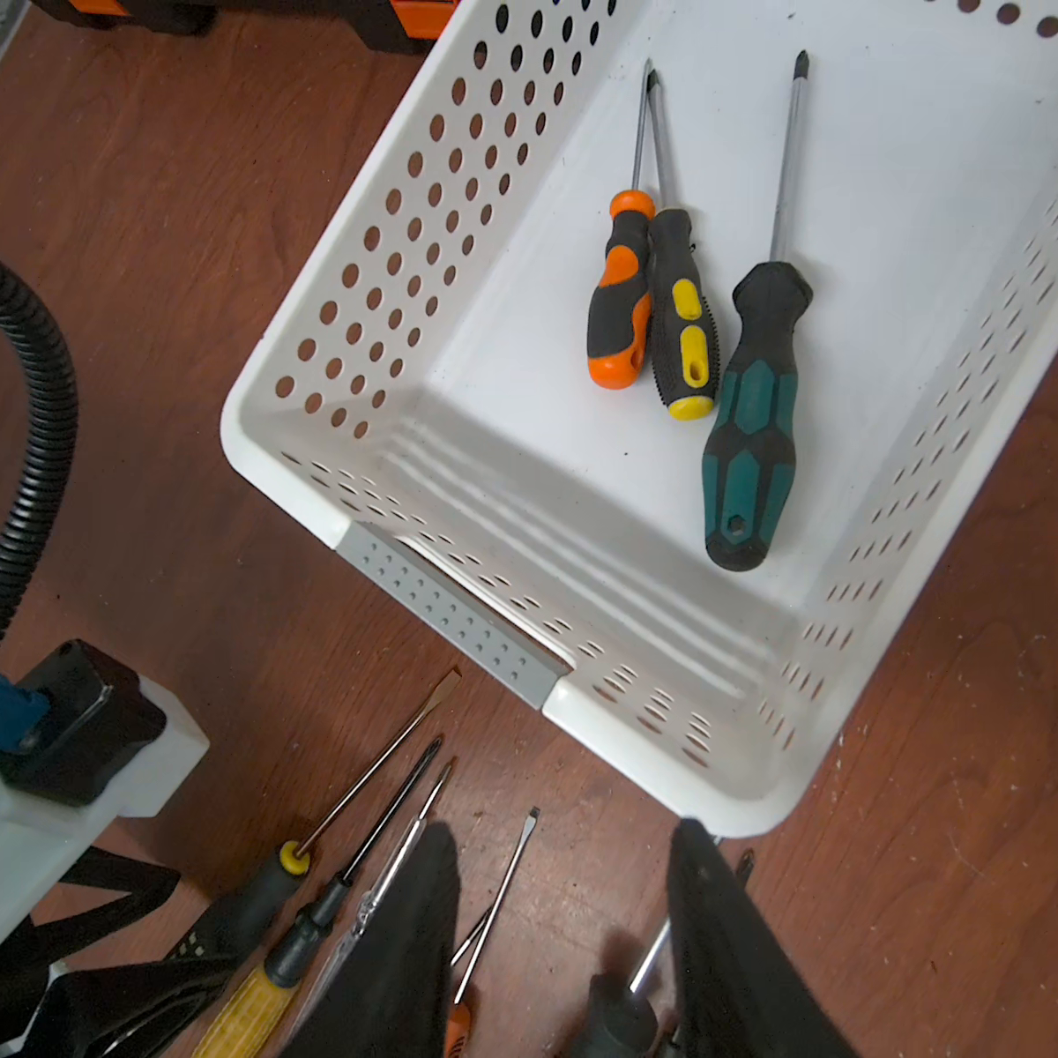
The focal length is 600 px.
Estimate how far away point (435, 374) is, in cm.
27.8
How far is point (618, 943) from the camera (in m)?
0.226
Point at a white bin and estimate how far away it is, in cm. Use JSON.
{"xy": [504, 487], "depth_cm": 26.1}
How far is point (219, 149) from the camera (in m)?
0.336
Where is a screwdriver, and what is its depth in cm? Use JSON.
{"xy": [616, 336], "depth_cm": 23.4}
